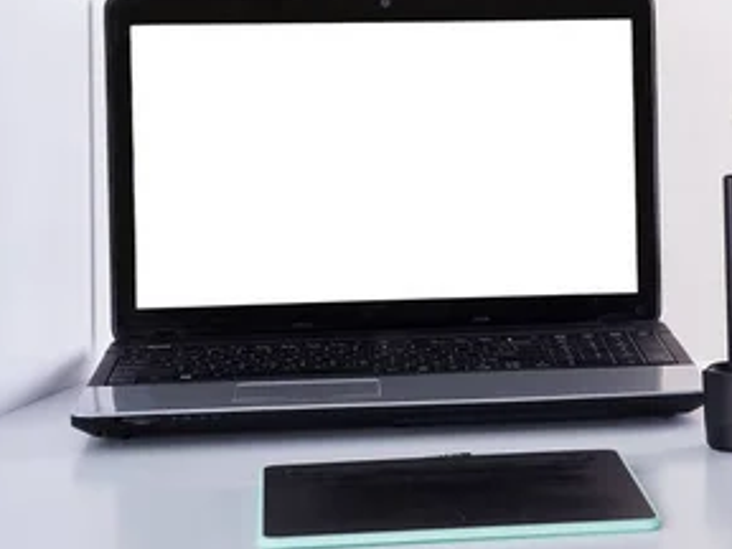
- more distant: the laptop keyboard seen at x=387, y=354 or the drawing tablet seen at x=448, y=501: the laptop keyboard
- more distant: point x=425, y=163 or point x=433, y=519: point x=425, y=163
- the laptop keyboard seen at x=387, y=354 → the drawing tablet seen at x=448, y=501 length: 1 ft
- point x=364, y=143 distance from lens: 7 ft
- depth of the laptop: 7 ft
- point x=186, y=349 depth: 6 ft
